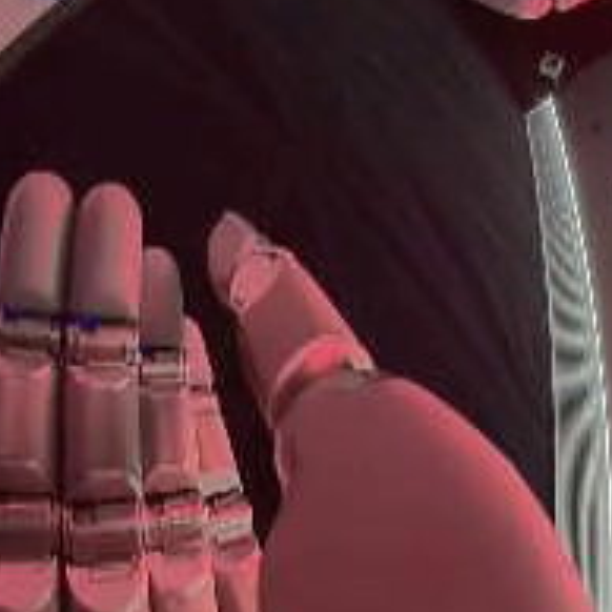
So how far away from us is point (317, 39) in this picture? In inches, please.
48.2 in
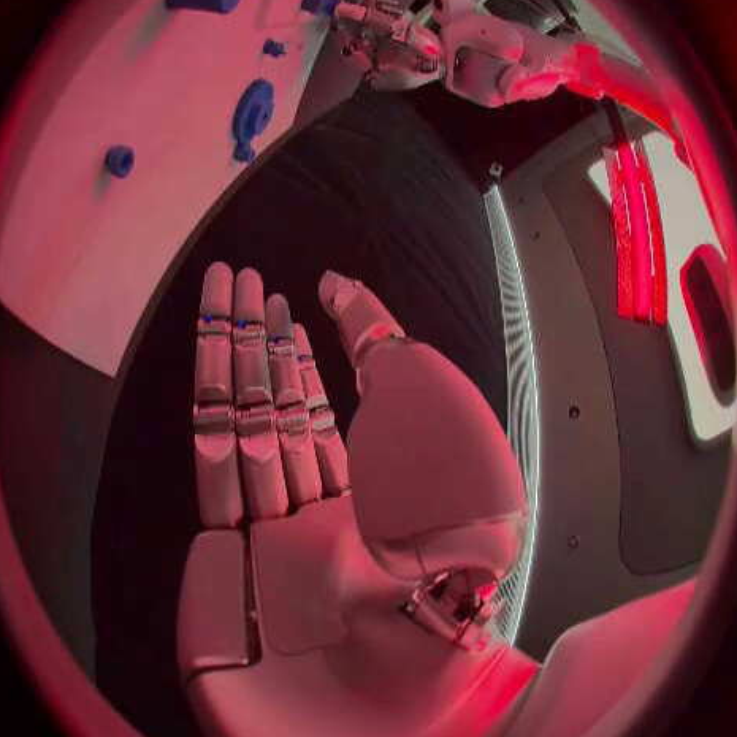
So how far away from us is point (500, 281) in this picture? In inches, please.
66.0 in
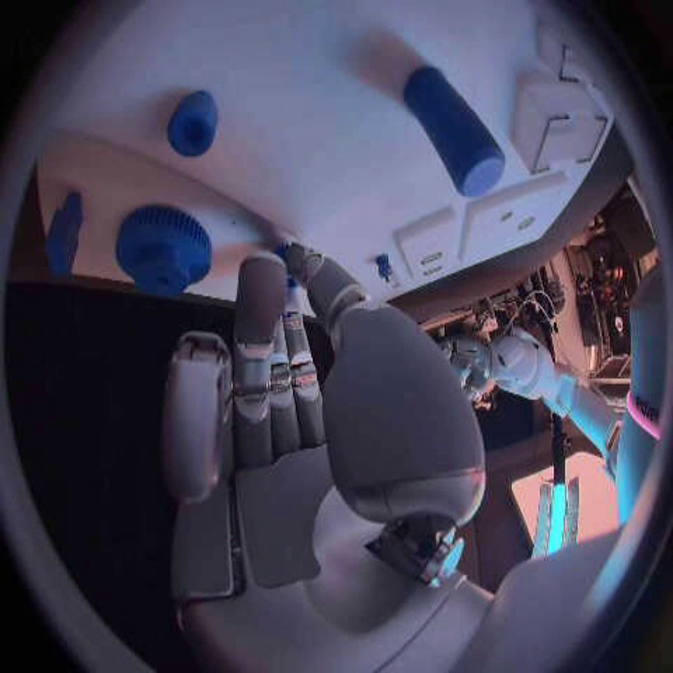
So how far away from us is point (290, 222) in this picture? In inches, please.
4.0 in
